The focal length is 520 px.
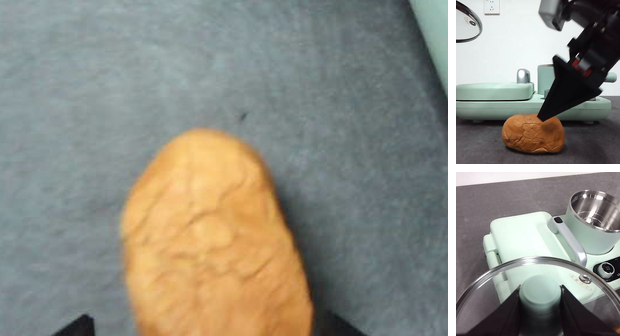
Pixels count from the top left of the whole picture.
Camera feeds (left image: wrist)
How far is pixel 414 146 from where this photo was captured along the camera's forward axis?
203 mm

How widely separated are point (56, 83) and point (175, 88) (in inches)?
1.86

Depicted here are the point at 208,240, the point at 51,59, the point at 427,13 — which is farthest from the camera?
the point at 51,59

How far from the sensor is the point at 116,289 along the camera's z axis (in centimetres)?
17.7

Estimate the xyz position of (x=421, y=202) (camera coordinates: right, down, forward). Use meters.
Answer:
(0.073, 0.013, 0.195)

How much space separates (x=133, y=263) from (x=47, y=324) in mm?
53

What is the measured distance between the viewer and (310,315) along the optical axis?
0.138 meters

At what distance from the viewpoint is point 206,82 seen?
21.0 centimetres

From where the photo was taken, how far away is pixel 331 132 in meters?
0.204

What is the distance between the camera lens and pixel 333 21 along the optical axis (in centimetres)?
22.4

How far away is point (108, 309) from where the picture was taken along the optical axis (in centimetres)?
17.4

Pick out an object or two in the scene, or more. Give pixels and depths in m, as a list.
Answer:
- potato (216, 288): 0.135 m

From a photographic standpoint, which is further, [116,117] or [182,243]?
[116,117]

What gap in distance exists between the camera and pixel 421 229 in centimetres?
19.1

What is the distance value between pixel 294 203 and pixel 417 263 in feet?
0.156

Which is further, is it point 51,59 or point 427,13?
point 51,59

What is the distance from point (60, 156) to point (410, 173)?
13.2cm

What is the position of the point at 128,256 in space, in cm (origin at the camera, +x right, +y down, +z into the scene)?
(-2.7, 2.5, 14.3)
